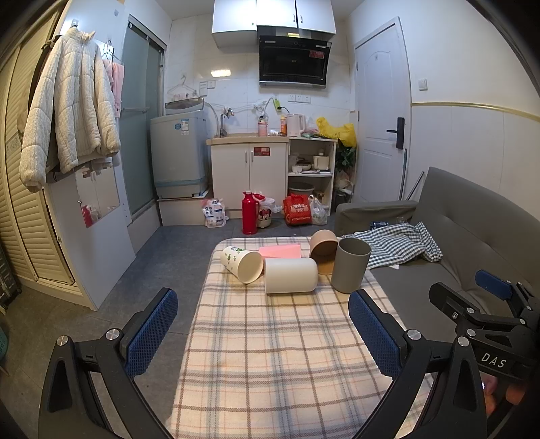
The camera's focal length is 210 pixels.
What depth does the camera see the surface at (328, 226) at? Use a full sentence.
The camera sees the surface at (328, 226) at a depth of 1.89 meters.
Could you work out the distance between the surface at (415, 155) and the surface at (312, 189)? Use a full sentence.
The surface at (415, 155) and the surface at (312, 189) sit about 1.10 meters from each other.
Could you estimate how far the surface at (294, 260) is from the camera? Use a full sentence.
In camera coordinates, the surface at (294, 260) has a depth of 0.40 meters.
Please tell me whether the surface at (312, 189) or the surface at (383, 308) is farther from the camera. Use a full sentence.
Of the surface at (312, 189) and the surface at (383, 308), the camera is farther from the surface at (312, 189).
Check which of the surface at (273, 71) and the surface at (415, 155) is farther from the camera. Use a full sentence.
Depth comparison of the surface at (273, 71) and the surface at (415, 155): the farther is the surface at (273, 71).
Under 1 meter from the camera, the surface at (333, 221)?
no
